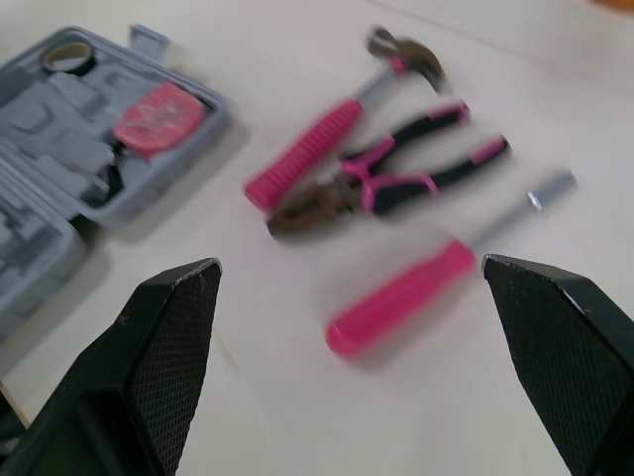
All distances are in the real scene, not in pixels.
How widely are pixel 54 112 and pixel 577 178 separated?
14.44 inches

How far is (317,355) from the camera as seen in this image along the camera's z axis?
0.193 m

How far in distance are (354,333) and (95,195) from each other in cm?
18.4

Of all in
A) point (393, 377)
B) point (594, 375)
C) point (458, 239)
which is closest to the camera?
point (594, 375)

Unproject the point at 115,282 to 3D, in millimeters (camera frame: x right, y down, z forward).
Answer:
(-118, 27, 225)

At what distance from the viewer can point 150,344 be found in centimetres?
6.2

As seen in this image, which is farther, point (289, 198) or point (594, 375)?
point (289, 198)

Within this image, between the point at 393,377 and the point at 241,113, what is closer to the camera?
the point at 393,377

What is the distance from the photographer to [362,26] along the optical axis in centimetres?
32.4

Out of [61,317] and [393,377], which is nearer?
[393,377]

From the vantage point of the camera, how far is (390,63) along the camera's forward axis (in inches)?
11.32

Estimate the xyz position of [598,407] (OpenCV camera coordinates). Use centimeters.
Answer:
(4.4, 2.7, 6.1)

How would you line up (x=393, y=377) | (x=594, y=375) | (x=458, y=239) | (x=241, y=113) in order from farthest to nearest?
(x=241, y=113)
(x=458, y=239)
(x=393, y=377)
(x=594, y=375)

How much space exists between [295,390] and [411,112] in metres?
0.192

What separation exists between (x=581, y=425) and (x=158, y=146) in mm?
250

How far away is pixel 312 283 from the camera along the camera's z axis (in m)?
0.213

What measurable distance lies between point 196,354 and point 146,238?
6.97 inches

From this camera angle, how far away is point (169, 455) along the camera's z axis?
0.067 m

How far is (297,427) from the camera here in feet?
0.582

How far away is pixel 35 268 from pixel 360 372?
18.2 cm

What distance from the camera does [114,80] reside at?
307 mm

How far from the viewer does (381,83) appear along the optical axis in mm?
279

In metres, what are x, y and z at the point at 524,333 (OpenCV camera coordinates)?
(0.044, 0.021, 0.083)
